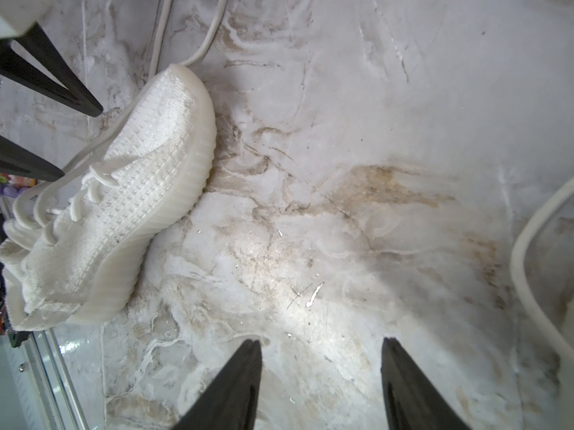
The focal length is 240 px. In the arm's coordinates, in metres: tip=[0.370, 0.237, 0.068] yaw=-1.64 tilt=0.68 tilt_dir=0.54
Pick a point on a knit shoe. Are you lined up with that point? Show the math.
Knit shoe: pixel (71, 256)
Going straight down, the gripper lands at: (358, 313)
Offset right in the image ≈ -0.200 m
Offset up in the image ≈ 0.027 m
Image right, in the arm's axes = (cos(yaw), sin(yaw)) = (cos(-1.64), sin(-1.64)) = (-0.069, -0.998)
Image up, in the arm's axes = (-sin(yaw), cos(yaw)) = (0.998, -0.069)
Move = offset right × image right + offset up × image up = -0.200 × (-0.069, -0.998) + 0.027 × (0.998, -0.069) = (0.041, 0.198) m
New position = tip + move = (0.370, 0.237) + (0.041, 0.198) = (0.411, 0.435) m
Distance to move = √(0.041² + 0.198²) = 0.202 m
Lined up (within 0.02 m)? 0.202 ≥ 0.02, so no
